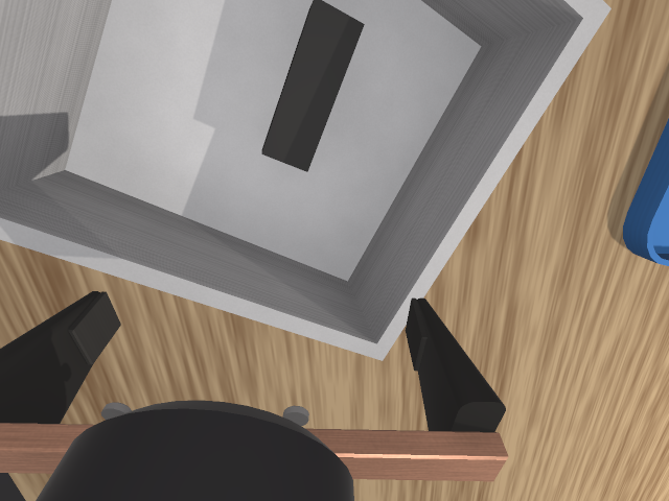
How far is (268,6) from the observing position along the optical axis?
14.6 centimetres

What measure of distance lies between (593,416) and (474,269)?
0.214 metres

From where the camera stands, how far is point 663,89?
19.7cm

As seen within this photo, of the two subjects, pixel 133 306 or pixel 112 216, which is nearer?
pixel 112 216

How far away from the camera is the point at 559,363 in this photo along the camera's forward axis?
0.272 m

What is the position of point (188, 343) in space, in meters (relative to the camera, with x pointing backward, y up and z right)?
(-0.205, -0.056, -0.087)

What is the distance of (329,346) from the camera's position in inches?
8.83

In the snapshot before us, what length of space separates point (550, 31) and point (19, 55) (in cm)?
17.5

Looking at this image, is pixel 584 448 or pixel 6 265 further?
pixel 584 448

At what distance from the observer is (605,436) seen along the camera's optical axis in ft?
1.058

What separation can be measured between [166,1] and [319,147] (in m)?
0.085

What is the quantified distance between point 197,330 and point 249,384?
53mm

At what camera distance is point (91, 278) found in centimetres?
17.9

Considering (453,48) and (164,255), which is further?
(453,48)

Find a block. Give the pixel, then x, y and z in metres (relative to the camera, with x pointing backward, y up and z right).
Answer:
(312, 85), at (-0.143, 0.069, -0.009)

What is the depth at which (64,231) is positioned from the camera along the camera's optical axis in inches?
4.51

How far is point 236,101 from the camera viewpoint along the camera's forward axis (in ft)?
0.517

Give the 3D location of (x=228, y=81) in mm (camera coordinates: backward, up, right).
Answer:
(-154, 76, -47)

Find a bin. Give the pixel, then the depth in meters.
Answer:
[190,120], 0.157 meters
